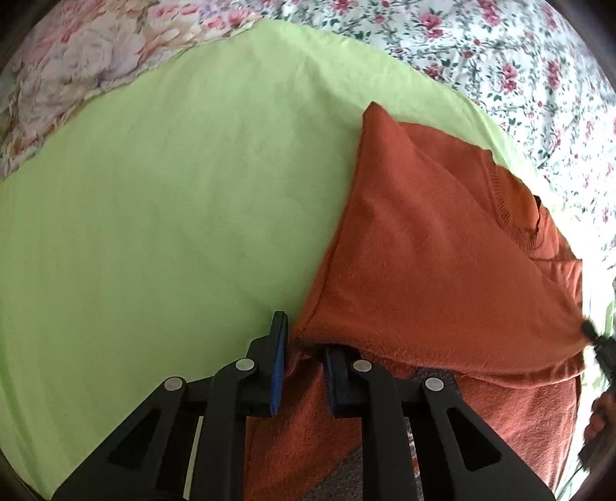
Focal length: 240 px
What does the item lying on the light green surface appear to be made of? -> Soft knitted fabric
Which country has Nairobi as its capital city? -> Kenya
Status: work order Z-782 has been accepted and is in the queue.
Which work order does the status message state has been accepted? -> The accepted work order is Z-782.
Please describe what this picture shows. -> A black robotic gripper is positioned at a folded rust-orange garment lying on a light green cloth, with floral fabrics at the upper edges and another dark gripper partly visible at the right.
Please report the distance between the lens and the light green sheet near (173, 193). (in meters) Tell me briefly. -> Roughly 0.146 m from the viewpoint.
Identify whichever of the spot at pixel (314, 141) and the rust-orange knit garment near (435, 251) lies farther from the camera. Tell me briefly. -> The spot at pixel (314, 141), by depth.
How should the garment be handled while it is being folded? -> Grip it gently by its edges and move it slowly so that the fabric does not stretch or bunch up.
